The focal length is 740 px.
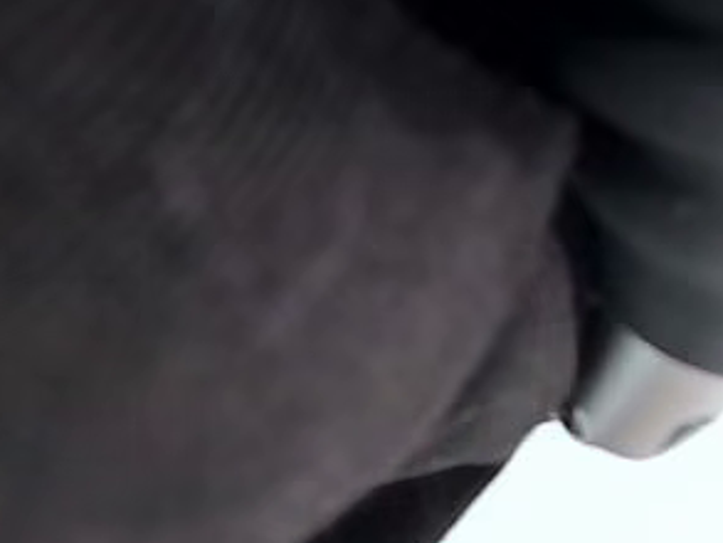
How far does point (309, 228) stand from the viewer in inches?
2.40

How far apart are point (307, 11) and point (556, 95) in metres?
0.028

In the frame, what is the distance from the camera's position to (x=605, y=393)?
3.84 inches

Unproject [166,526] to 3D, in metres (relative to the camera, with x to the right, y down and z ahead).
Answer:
(-0.017, 0.022, 0.067)

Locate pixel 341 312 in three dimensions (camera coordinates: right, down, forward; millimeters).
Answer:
(-2, 3, 65)

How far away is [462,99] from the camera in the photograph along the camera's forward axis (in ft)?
0.220

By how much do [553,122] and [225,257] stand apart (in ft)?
0.119

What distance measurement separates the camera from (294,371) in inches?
2.56

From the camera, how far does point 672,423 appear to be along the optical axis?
10.2 centimetres

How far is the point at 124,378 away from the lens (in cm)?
5.8

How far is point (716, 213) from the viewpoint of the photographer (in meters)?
0.073

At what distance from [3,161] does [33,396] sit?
0.056 feet

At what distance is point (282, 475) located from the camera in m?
0.071

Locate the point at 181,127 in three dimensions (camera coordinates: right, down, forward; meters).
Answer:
(-0.013, -0.010, 0.054)

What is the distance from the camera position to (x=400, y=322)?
0.070 m
